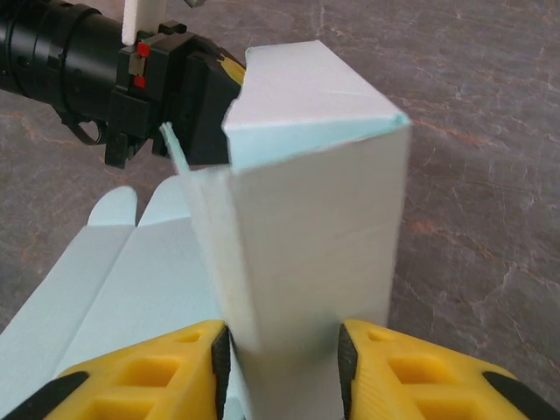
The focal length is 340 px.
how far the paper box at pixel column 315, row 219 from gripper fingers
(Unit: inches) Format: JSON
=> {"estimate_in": 1.4}
